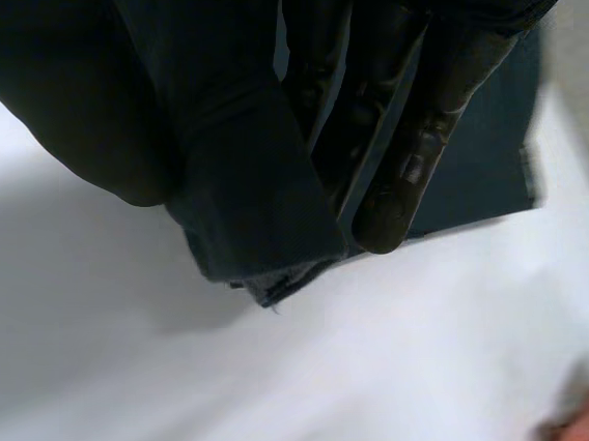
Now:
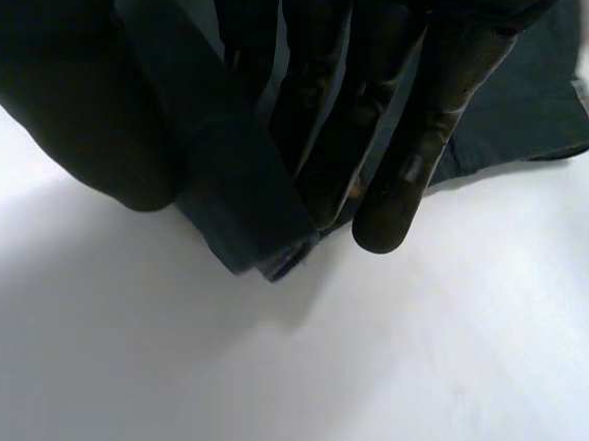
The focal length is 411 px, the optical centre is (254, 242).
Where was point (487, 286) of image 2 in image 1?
[368, 348]
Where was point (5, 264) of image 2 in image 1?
out of view
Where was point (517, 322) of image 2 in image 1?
[387, 386]
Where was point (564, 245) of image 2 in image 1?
[457, 315]
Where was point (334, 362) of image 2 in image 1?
[189, 410]
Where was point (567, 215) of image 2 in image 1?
[470, 286]
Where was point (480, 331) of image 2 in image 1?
[347, 392]
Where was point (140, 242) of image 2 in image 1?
[15, 271]
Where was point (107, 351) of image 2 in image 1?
out of view
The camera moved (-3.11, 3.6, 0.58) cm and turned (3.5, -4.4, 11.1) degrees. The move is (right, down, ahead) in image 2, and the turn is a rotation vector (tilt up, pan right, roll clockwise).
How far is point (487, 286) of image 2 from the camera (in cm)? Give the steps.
Match in image 1: (368, 348)
Lens distortion: small
With the camera's turn undone = (368, 348) rotated by (-3.5, 4.4, -11.1) degrees = (427, 350)
Parallax in y = 350 - 286 = 64 px
Pixels from centre = 350 - 242 = 108 px
Depth = (focal length * move down - pixels from centre * move ahead) / parallax = (411 * 3.6 - 108 * 0.58) / 64 = (1479.6 - 62.64) / 64 = 1416.96 / 64 = 22.1 cm
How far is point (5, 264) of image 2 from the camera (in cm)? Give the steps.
Match in image 1: out of view, so can't triangulate
Estimated depth: about 13.0 cm
